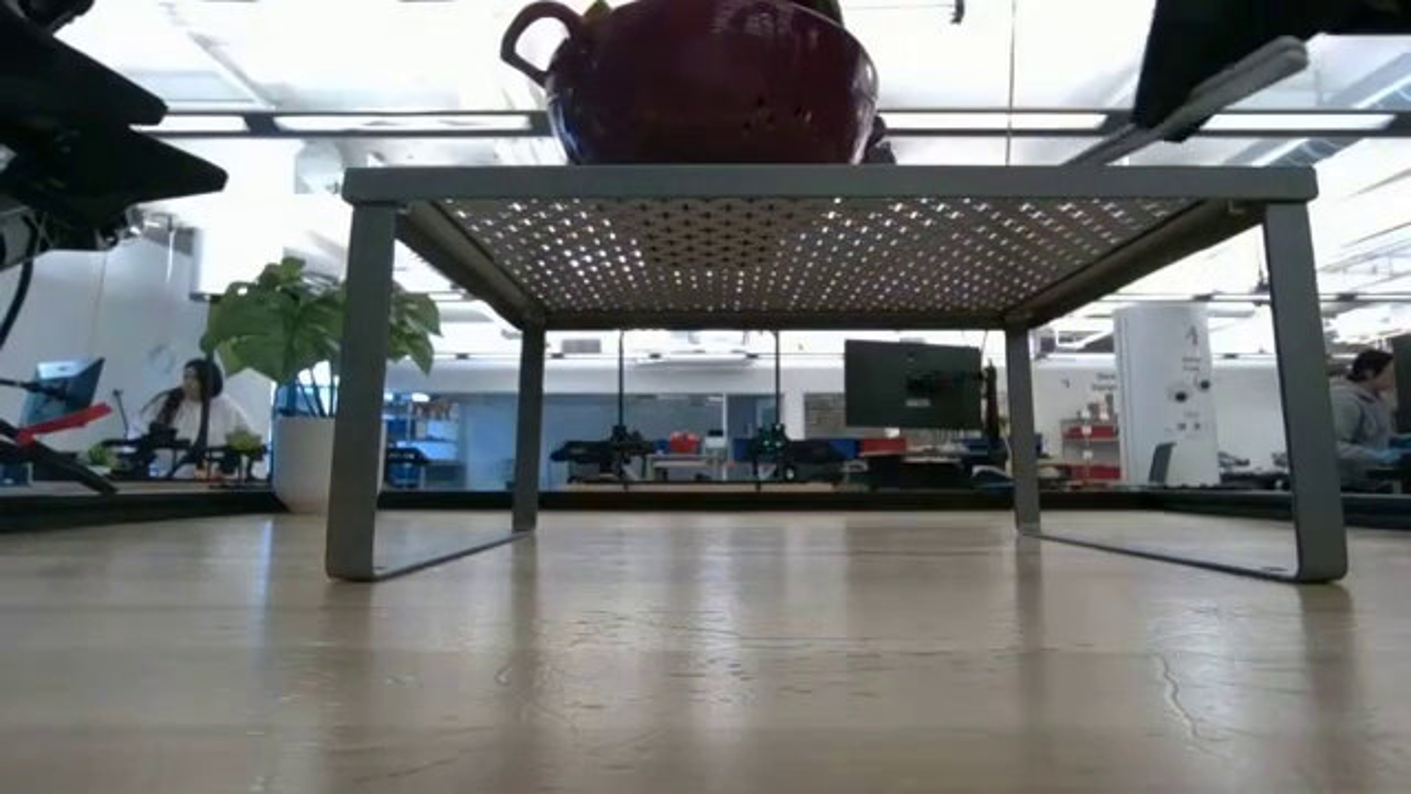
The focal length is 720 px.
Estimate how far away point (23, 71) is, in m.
0.289
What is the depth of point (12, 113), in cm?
28.9
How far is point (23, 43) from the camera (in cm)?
28.9
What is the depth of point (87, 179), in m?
0.360
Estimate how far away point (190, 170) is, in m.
0.365
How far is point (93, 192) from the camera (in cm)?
35.9
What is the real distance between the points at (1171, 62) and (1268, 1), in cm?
3.9
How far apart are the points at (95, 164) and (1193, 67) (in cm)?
48.9
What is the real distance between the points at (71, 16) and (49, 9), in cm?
2.1
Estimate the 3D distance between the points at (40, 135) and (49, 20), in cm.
5.8
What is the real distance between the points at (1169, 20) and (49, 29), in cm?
51.4
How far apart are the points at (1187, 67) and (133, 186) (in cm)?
46.9
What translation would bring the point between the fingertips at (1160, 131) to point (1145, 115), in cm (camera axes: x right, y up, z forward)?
-0.8, 0.5, -0.3
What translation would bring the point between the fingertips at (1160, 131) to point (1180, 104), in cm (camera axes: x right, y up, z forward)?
0.0, 0.5, -1.2
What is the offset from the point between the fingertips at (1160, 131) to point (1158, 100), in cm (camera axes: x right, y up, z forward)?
-0.6, 0.8, -0.9
